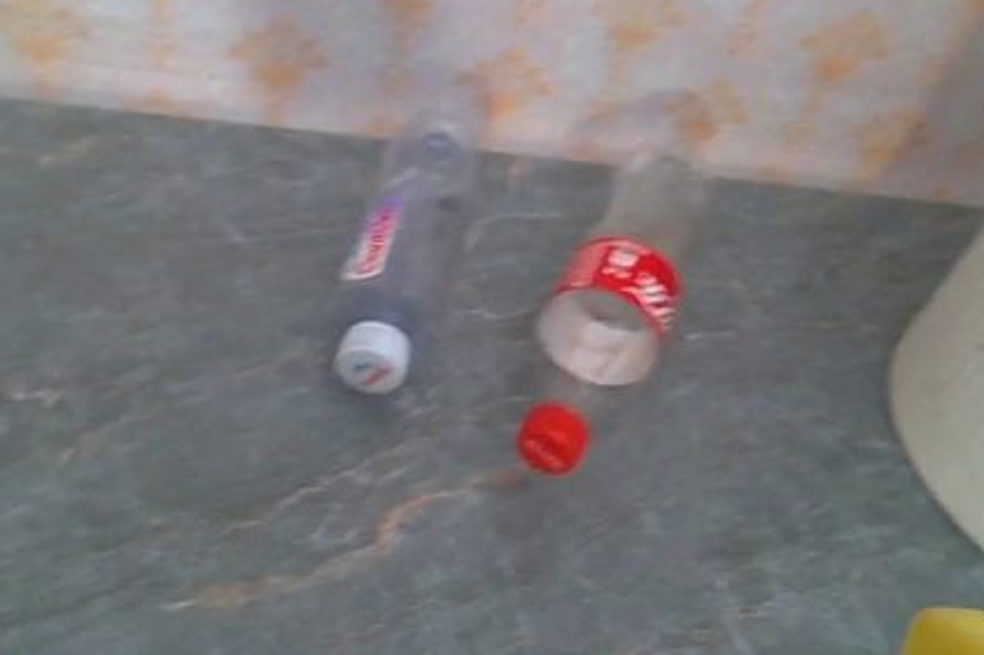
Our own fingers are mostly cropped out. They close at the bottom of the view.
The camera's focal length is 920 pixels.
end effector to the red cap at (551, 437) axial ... 26.6 cm
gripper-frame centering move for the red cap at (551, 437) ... right: 4.8 cm and down: 15.0 cm
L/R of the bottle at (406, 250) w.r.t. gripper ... left
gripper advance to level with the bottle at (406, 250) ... 34.3 cm
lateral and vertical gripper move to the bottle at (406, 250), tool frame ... left: 1.7 cm and down: 9.4 cm
